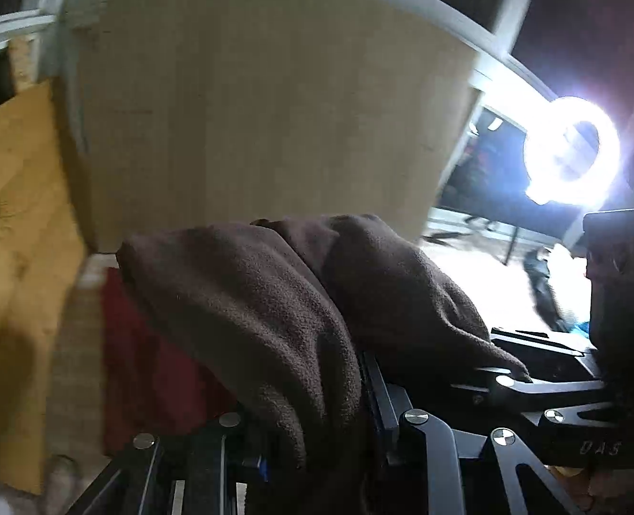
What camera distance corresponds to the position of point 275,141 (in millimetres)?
347

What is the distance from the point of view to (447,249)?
1.918 ft

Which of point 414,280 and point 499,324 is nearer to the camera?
point 414,280

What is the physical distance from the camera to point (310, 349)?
0.303ft

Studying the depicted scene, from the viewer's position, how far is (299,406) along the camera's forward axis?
8.3cm

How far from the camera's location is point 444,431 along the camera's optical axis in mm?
61

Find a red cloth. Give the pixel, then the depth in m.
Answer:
(152, 372), 0.227 m

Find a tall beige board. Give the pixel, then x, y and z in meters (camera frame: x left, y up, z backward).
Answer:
[257,119], at (0.073, 0.168, -0.325)

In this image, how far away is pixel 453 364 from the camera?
10.1 cm

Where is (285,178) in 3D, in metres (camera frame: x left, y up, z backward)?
(0.042, 0.104, -0.379)

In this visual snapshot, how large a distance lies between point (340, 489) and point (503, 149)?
2.495 ft

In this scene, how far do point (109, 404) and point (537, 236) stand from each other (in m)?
1.23

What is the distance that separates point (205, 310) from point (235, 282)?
0.047 feet

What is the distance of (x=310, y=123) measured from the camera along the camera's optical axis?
346 millimetres

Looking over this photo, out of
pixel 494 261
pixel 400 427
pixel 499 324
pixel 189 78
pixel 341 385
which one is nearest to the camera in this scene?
pixel 400 427

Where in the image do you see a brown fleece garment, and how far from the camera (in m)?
(281, 305), 0.094 m

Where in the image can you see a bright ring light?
(572,152)

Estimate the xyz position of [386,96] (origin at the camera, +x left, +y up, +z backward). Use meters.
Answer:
(-0.091, 0.218, -0.346)

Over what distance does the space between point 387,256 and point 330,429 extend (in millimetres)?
72

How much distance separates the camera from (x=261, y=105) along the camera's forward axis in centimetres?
31.7

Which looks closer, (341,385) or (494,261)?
(341,385)
